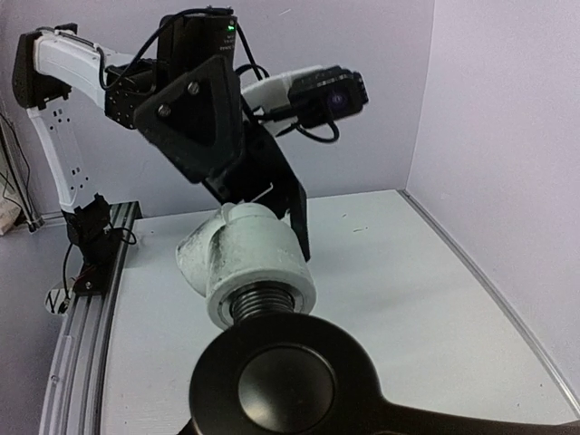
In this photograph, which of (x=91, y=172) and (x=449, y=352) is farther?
(x=91, y=172)

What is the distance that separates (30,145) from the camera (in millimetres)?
574

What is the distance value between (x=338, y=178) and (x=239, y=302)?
2.480 ft

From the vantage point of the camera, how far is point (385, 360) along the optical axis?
0.424 meters

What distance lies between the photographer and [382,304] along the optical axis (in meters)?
0.518

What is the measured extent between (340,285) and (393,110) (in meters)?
0.475

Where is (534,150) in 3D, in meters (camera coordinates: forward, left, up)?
(0.427, -0.450, 0.121)

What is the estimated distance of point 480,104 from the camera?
0.538 metres

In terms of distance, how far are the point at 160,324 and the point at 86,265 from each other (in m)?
0.224

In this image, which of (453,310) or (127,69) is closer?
(127,69)

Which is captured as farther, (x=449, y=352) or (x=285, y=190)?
(x=449, y=352)

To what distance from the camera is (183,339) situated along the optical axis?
0.453m

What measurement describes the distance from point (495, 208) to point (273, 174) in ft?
1.776

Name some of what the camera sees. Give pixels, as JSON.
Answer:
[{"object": "threaded stub", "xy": [264, 307]}]

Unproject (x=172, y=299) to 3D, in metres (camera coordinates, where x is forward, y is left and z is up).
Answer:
(0.519, 0.197, -0.145)

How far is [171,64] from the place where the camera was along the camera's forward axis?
0.237m

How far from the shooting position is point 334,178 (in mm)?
813

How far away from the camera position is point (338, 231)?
69.0 centimetres
